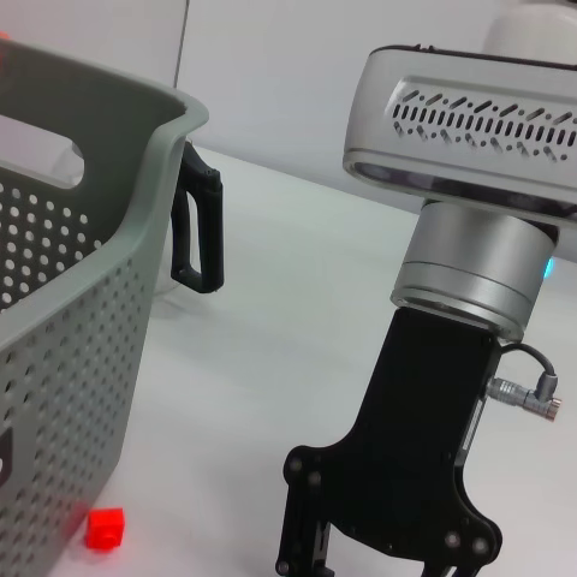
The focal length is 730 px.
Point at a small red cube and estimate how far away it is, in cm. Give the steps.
Location: (105, 529)
Edges: (105, 510), (105, 551)
Apparent size = 551 - 510 = 41 px
Real size ≈ 1.8 cm
Depth = focal length · real size / apparent size = 730 · 1.8 / 41 = 32.0 cm
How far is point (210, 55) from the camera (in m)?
0.91
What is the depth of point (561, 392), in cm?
58.2
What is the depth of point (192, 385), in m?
0.48
